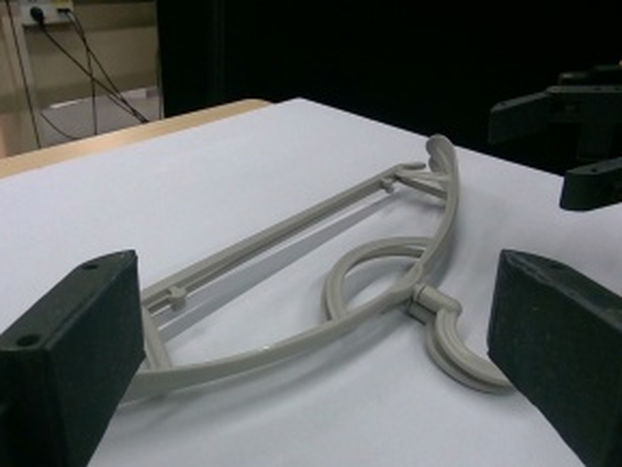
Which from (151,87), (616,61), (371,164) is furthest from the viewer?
(151,87)

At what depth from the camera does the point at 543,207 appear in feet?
1.521

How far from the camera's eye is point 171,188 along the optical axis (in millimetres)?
427

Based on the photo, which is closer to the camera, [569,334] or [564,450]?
[569,334]

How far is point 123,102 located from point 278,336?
1625 mm

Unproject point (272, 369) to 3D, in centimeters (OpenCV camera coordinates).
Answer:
(-2.2, 7.6, 26.0)

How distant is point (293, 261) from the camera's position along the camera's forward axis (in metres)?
0.349

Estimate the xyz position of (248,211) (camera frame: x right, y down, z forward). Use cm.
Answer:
(-5.5, -1.9, 40.6)

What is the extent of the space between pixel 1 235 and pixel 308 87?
103.2 centimetres

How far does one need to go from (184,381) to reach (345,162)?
1.108 ft

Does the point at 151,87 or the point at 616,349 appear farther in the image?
the point at 151,87

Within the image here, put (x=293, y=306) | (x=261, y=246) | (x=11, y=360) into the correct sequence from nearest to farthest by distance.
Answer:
(x=11, y=360)
(x=293, y=306)
(x=261, y=246)

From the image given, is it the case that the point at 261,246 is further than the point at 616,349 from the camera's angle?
Yes

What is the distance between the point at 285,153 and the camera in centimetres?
51.9

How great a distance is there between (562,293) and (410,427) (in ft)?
0.584

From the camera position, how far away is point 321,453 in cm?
21.9

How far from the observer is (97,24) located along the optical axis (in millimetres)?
1509

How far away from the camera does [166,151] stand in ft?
1.622

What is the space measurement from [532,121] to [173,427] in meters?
0.279

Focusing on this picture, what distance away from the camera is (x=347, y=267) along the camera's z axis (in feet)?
1.042

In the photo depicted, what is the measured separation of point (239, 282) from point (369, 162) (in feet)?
0.838

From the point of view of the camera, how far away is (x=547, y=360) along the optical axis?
86mm

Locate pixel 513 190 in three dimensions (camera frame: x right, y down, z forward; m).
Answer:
(0.206, -0.044, 0.491)
